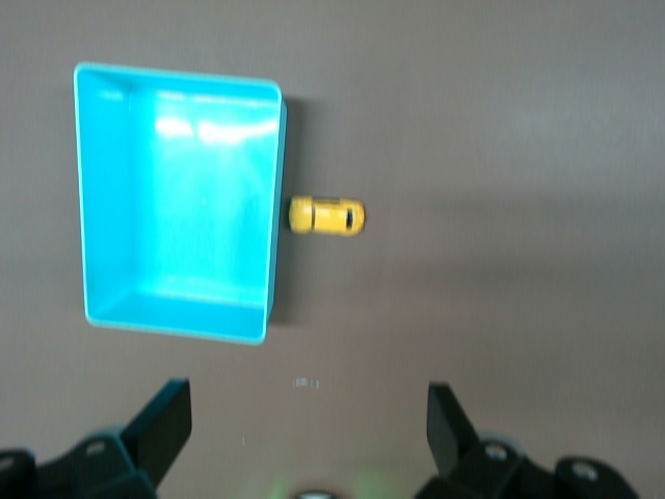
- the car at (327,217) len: 107 mm.
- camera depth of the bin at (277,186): 527 mm.
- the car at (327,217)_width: 45 mm.
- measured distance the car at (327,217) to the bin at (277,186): 79 mm.
